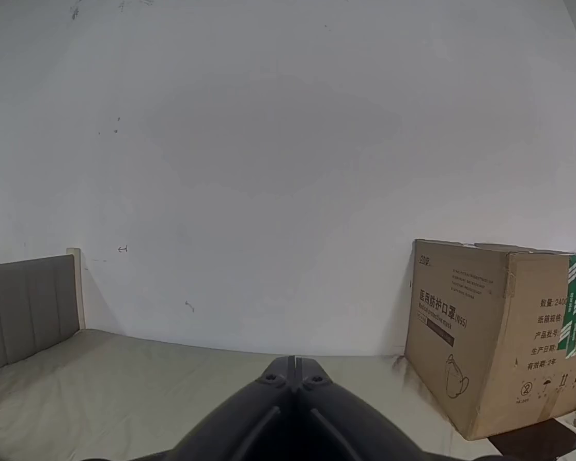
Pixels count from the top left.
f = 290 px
What distance separates point (499, 216) from the camera? Reply in plain English. -> 110.6 centimeters, roughly.
Camera-to-point (147, 177) range? Reply in plain English. -> The camera is 119.0 centimeters from point (147, 177).
Where along the depth axis is point (421, 320), counting from the camera? Reply in plain English. -> 101.3 centimeters from the camera.
How far is point (420, 131) located from point (147, 177)? Reply in plain English. -> Somewhere around 119.8 centimeters.
What's the camera's distance to point (420, 131)? Reply in plain English. -> The depth is 112.6 centimeters.
How much further from the lens than point (99, 393) is point (296, 75)? Reply in plain English. -> Point (296, 75) is farther by 47.8 centimeters.
What is the distance between the camera and point (45, 172)? Reply in plain English. -> Close to 121.5 centimeters.
